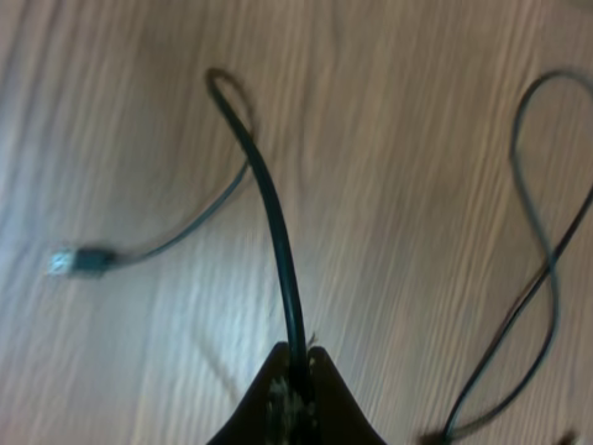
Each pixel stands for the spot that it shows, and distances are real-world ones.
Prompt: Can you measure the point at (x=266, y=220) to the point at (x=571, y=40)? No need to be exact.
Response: 29 cm

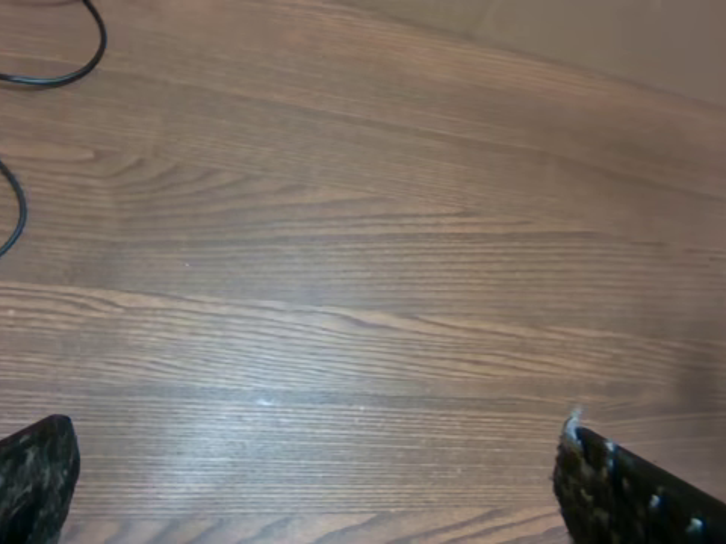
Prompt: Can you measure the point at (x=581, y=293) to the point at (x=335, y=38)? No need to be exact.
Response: 39 cm

